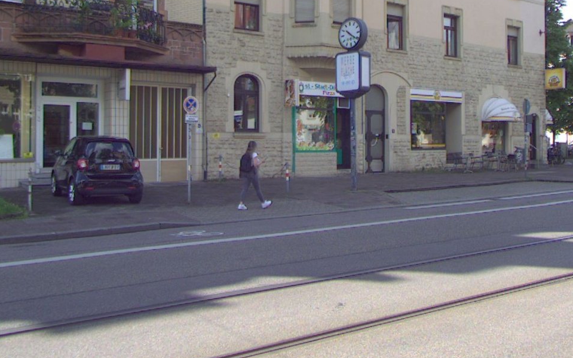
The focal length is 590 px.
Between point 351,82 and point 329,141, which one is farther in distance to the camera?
point 329,141

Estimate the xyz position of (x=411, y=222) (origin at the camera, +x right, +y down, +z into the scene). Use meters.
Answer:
(2.35, 0.77, 11.35)

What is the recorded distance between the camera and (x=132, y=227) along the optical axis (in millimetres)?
11029

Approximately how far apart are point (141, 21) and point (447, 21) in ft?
54.1

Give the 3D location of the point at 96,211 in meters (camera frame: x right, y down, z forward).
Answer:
(-3.86, 0.64, 11.87)

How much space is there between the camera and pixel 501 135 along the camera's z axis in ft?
101

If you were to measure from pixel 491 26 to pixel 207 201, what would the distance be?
2112cm

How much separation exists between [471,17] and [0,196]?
23530mm

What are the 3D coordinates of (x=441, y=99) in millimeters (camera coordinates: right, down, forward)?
(7492, -3724, 28656)

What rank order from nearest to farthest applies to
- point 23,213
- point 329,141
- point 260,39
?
point 23,213 < point 260,39 < point 329,141

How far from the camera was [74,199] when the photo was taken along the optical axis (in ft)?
43.3

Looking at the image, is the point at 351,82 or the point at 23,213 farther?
the point at 351,82

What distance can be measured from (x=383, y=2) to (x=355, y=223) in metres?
16.6

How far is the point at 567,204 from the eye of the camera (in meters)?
14.2

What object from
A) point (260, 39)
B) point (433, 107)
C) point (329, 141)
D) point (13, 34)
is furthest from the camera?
point (433, 107)

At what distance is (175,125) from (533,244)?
522 inches

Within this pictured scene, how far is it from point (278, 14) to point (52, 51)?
8788mm

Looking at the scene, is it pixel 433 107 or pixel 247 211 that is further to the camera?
pixel 433 107

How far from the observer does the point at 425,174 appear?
73.8ft

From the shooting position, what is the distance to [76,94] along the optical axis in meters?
17.8

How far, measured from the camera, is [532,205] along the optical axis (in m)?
14.3

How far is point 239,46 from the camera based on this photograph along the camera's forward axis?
2048 centimetres

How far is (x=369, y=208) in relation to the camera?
14117 mm
